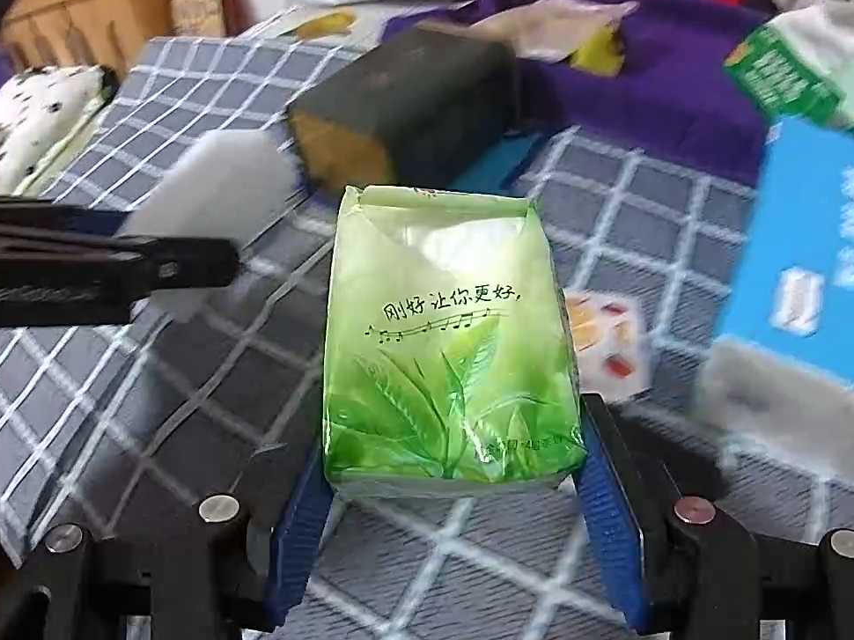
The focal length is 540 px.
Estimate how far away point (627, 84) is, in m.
0.295
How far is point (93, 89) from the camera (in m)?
1.017
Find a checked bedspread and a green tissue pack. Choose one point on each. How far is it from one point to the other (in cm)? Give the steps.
Checked bedspread: at (820, 487), depth ≈ 16.1 cm
Green tissue pack: at (447, 341), depth ≈ 11.3 cm
Difference across the image ≈ 15.7 cm
Depth difference = 16.1 − 11.3 = 4.8 cm
Distance = √(difference across the image² + depth difference²) = √(15.7² + 4.8²) = 16.4 cm
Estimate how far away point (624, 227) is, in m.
0.266
